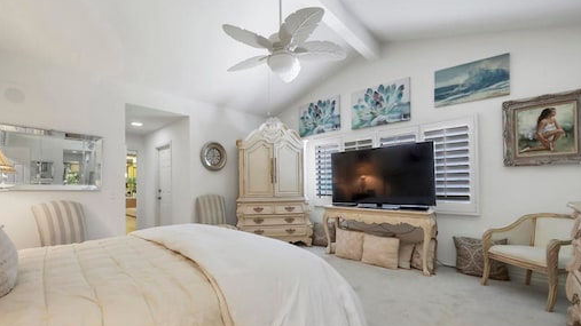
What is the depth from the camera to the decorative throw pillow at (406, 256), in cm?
345.3
